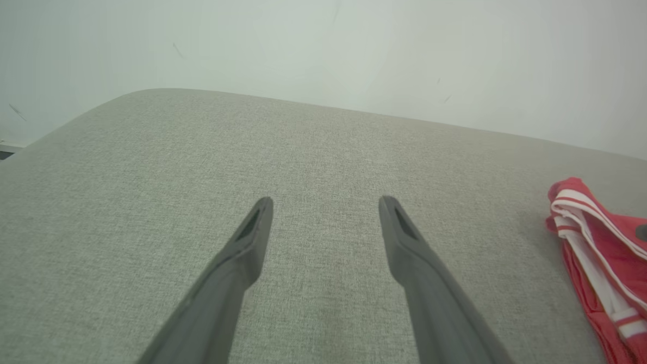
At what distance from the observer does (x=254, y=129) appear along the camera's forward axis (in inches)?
12.55

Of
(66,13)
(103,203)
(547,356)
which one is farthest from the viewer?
(66,13)

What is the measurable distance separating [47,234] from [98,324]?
93 mm

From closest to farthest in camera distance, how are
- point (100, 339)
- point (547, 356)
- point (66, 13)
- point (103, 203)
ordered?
point (100, 339), point (547, 356), point (103, 203), point (66, 13)

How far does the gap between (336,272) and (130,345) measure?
0.12 meters

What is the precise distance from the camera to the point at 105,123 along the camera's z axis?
1.026ft

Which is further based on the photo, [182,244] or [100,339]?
[182,244]

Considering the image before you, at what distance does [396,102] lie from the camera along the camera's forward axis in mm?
609

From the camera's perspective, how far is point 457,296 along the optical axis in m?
0.06

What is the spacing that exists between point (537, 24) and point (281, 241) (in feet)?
2.17

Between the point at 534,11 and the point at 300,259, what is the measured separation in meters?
0.66

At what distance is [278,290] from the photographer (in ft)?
0.54

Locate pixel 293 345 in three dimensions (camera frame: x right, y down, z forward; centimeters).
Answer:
(-1.7, 9.2, 14.2)

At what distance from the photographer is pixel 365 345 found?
14.7 cm

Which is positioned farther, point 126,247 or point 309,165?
point 309,165

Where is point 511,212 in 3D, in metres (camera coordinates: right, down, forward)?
(0.182, 0.029, 0.250)

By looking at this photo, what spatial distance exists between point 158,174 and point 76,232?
0.07 meters

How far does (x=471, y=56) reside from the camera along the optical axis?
1.813 feet

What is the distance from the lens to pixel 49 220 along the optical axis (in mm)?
187

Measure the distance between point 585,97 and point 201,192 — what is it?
0.82 metres

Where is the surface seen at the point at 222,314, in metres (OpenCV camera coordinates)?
(-0.027, 0.035, 0.066)

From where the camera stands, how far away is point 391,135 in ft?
1.16

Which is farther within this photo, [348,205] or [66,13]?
[66,13]
